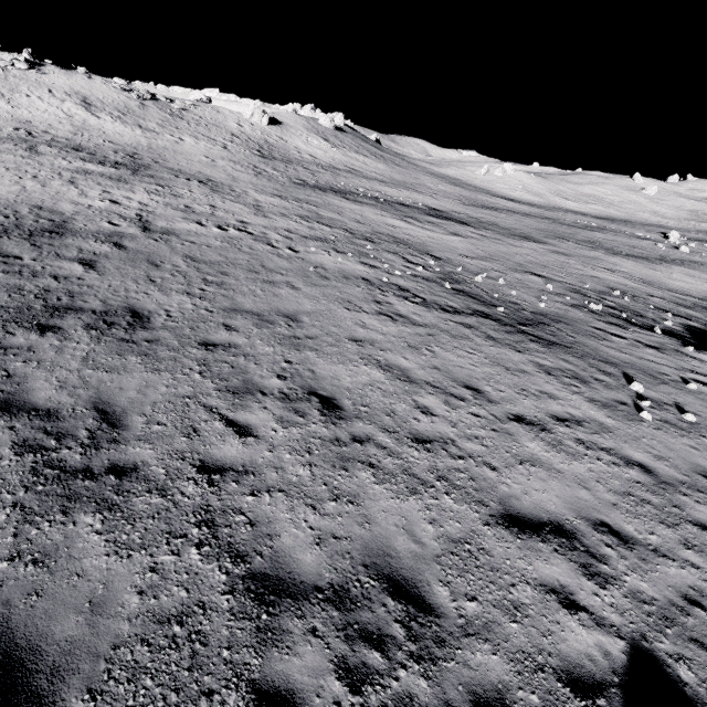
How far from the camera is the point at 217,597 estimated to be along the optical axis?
4.34 m

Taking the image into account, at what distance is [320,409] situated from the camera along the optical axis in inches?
304

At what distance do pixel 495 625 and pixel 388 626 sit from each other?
147 cm

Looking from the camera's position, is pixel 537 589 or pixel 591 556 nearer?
pixel 537 589

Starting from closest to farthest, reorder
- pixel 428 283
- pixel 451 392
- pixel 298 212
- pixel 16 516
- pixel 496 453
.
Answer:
pixel 16 516 → pixel 496 453 → pixel 451 392 → pixel 428 283 → pixel 298 212

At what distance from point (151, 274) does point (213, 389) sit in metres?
6.79

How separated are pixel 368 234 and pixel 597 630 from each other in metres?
21.0

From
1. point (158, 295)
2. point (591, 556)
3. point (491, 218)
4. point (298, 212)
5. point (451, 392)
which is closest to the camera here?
point (591, 556)

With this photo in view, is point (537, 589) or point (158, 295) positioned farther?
point (158, 295)

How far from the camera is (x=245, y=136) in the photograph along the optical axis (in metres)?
49.0

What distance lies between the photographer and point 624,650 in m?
4.71

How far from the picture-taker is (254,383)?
8.05m

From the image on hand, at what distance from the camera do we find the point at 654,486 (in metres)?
7.51

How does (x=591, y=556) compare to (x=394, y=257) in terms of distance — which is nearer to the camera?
(x=591, y=556)

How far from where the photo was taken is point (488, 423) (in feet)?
27.5

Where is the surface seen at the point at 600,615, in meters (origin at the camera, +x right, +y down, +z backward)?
(3.52, 3.75, -5.05)

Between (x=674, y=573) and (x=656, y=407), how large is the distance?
241 inches

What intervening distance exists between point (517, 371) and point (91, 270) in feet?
45.7

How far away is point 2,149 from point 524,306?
33155mm

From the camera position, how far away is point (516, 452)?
7688 millimetres

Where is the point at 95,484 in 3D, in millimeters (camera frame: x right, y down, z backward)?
(-3862, 1960, -5293)

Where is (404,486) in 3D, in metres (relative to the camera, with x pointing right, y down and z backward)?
(0.92, 2.39, -6.36)

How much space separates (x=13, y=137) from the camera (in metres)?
26.2
